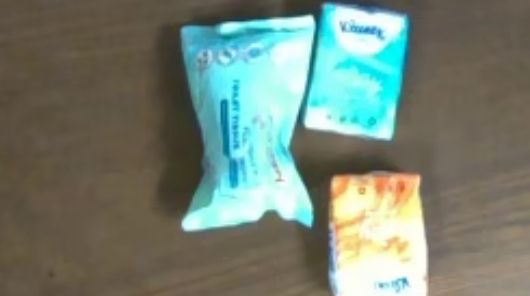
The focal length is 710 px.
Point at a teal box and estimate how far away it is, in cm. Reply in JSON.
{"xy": [360, 48], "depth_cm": 41.1}
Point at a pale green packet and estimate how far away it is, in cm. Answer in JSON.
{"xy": [245, 57], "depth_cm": 39.5}
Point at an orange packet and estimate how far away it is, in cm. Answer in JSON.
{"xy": [375, 199], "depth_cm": 40.7}
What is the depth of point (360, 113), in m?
0.408
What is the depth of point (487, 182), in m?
0.440
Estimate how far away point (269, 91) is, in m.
0.396
